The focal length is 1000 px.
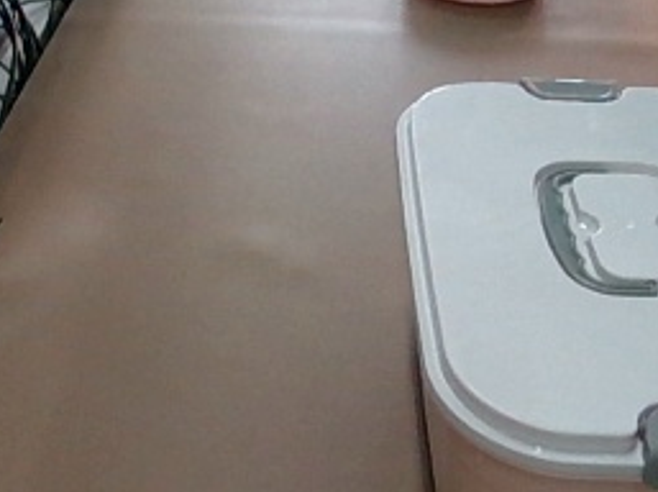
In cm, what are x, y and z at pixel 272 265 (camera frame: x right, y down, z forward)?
(-4.4, 1.5, 76.0)

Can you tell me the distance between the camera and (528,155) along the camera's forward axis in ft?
1.97

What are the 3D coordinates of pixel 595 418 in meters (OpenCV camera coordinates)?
(0.113, 0.074, 0.428)

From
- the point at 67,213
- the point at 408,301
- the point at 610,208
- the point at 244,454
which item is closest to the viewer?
the point at 610,208

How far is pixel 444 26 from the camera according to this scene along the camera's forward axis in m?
1.12

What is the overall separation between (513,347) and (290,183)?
419mm

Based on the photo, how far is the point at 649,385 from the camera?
0.45m

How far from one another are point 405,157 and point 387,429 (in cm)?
17.2

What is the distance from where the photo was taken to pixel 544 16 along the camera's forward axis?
3.798 feet

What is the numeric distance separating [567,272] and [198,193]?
15.76 inches

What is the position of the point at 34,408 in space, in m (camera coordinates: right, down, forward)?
(-0.189, 0.105, 0.625)

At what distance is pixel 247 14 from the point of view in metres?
1.13

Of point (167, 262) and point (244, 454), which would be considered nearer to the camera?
point (244, 454)

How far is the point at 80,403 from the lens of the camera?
63.2 centimetres

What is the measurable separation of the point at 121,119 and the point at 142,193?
128 mm

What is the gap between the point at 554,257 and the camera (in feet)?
1.70

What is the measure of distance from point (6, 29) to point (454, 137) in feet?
1.83

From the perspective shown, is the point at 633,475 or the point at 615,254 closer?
the point at 633,475

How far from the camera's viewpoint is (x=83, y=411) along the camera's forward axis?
628mm

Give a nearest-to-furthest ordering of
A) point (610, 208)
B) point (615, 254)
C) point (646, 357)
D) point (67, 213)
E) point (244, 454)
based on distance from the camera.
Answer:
point (646, 357) → point (615, 254) → point (610, 208) → point (244, 454) → point (67, 213)

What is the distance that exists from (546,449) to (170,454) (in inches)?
10.40

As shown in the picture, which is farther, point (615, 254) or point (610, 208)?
point (610, 208)

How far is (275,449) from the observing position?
611 millimetres
